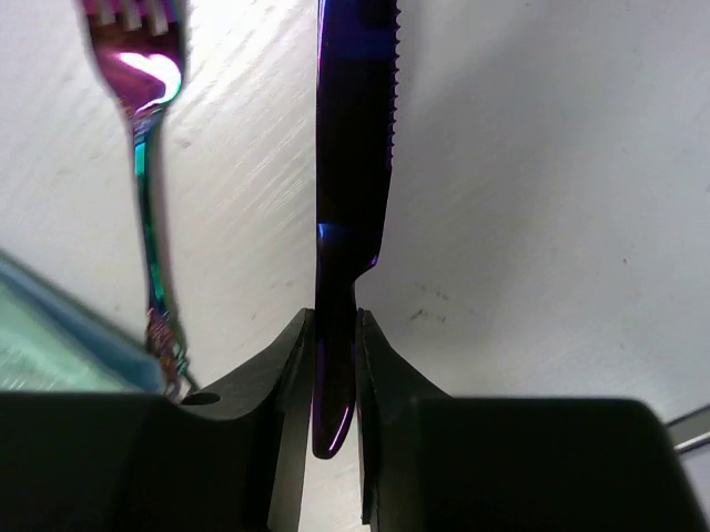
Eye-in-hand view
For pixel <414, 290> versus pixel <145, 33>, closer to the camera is pixel <145, 33>.
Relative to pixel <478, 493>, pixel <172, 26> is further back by eighty-six millimetres.
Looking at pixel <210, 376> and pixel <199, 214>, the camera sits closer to pixel <199, 214>.
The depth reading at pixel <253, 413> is sixty millimetres.
